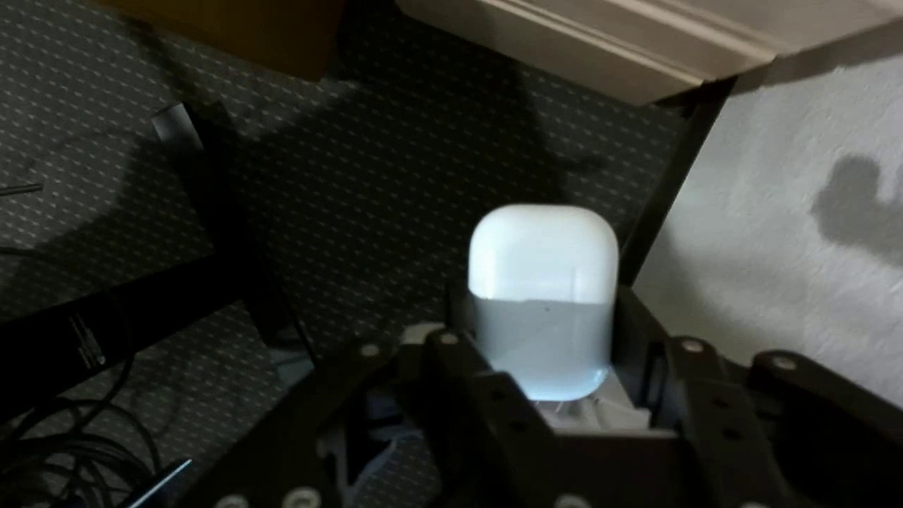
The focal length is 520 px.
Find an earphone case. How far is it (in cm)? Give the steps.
Pixel: (542, 254)
Edge pixels: (471, 299), (615, 305)
Apparent span = sqrt((615 - 471)^2 + (305 - 299)^2) = 144 px
Physical span ≈ 4.3 cm
Depth = focal length * physical span / apparent span = 520 * 4.3 / 144 = 15.5 cm
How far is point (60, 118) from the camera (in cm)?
99.5
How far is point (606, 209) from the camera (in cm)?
94.8
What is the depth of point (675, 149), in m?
0.91
